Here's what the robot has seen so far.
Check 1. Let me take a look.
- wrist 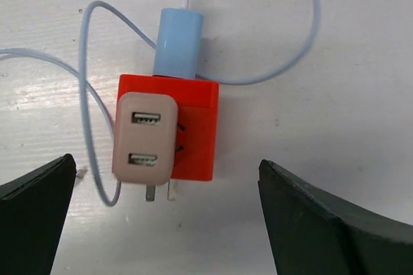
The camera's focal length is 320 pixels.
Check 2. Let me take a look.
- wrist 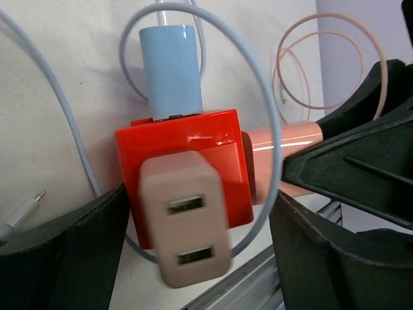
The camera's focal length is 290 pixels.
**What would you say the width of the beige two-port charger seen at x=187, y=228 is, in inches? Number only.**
1.1

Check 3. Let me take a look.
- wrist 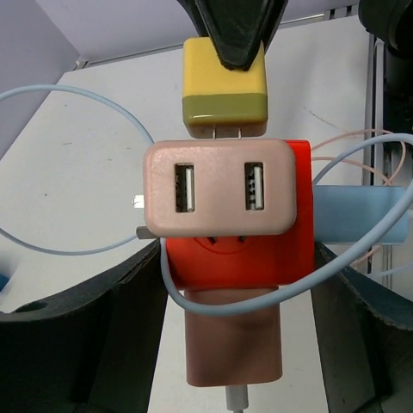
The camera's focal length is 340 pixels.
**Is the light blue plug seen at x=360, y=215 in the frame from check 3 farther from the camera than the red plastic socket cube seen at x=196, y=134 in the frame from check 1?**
No

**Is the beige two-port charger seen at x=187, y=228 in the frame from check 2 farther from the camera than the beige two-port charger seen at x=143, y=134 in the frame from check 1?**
No

